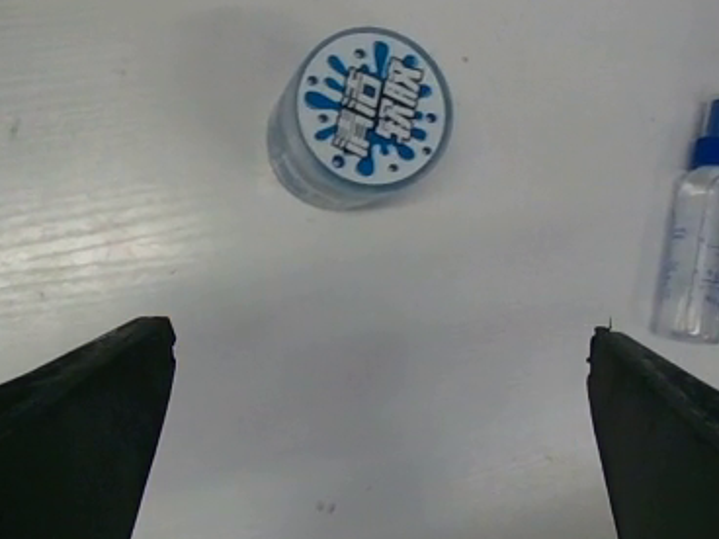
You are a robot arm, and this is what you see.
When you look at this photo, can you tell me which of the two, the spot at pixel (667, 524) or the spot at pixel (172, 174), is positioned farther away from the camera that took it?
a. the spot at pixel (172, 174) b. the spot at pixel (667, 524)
a
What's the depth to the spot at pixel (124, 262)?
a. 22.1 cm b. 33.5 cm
b
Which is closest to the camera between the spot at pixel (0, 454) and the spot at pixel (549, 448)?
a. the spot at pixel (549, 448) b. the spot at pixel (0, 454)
b
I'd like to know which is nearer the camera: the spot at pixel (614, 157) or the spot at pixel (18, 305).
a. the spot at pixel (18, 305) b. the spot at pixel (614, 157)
a
